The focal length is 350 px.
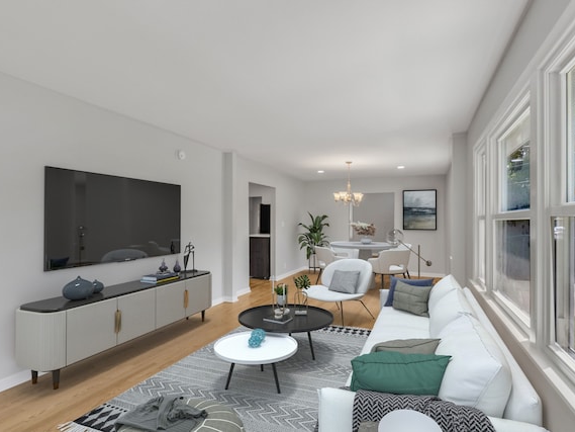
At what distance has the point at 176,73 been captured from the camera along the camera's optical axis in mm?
2727

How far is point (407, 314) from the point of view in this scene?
348 centimetres

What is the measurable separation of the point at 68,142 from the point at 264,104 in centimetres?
187

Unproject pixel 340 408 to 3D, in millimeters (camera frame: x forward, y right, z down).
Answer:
(1478, 223, 812)

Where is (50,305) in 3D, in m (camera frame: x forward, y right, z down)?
(2.81, -1.92, 0.72)

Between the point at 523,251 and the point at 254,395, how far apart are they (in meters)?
2.13

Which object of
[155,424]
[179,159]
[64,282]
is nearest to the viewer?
[155,424]

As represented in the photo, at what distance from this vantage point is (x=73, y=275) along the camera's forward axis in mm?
3287

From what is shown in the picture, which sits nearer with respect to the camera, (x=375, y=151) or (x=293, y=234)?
(x=375, y=151)

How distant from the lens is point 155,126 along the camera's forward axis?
4255 mm

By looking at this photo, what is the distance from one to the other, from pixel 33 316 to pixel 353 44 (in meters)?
3.05

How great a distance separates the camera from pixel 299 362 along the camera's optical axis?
3241mm

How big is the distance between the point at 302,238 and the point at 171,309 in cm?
532

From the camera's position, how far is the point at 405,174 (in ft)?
27.4

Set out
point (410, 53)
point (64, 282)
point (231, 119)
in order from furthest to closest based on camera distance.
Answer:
point (231, 119), point (64, 282), point (410, 53)

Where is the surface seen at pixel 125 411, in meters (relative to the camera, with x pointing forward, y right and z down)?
(2.41, -1.12, 1.35)

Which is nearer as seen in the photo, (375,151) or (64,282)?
(64,282)

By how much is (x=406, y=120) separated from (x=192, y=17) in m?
2.79

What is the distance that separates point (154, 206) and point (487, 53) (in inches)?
142

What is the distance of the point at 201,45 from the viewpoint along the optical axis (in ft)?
7.49

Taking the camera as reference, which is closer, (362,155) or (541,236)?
(541,236)

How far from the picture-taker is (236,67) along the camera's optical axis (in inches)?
103

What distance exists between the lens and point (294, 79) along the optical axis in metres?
2.84
